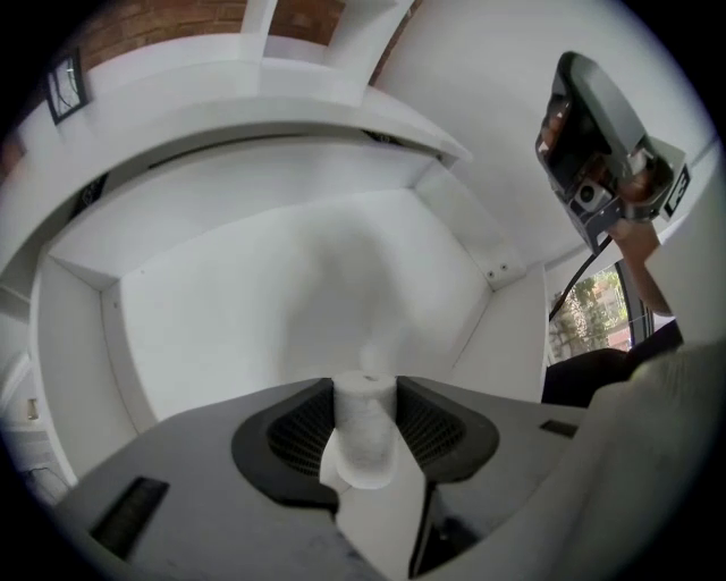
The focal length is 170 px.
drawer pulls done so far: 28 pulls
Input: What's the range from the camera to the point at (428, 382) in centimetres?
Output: 8.6
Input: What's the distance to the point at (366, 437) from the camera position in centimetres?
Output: 7.9
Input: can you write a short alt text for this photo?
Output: a fisheye view of a gray and black gripper in front of a white drawer, with a second gripper device held up on the right.
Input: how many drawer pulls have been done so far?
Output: 28 pulls have been done so far.
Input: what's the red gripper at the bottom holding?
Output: the gripper at the bottom is gray and black, not red, and it has a small white object between its fingers.
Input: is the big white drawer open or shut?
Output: it's open
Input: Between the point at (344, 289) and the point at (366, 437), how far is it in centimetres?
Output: 12.5
